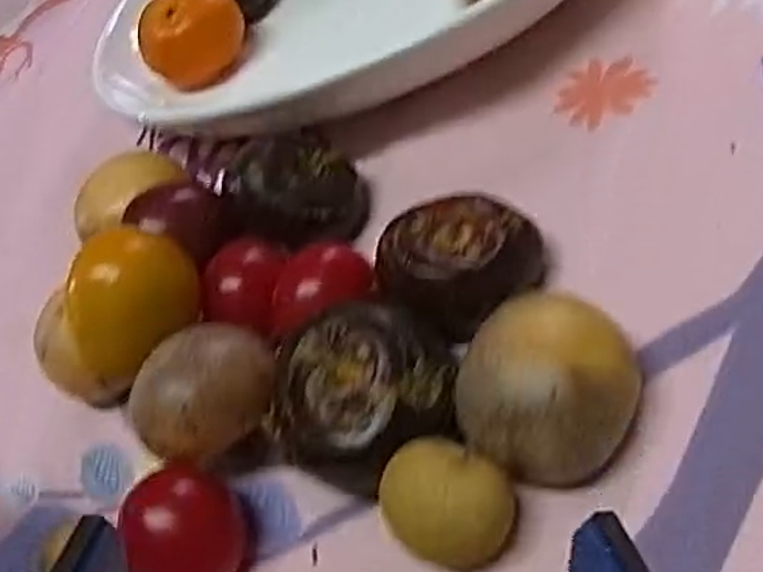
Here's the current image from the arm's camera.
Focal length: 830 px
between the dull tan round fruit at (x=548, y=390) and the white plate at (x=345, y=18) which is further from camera white plate
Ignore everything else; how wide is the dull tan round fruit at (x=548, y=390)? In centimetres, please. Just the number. 3.8
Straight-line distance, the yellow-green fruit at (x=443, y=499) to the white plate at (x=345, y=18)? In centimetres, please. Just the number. 23.3
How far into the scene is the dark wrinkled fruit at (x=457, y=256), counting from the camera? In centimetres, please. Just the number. 20.3
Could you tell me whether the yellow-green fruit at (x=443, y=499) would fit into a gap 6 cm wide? yep
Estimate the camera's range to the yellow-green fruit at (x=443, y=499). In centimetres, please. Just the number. 16.3
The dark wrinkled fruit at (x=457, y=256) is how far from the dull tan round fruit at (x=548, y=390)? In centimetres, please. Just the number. 5.1
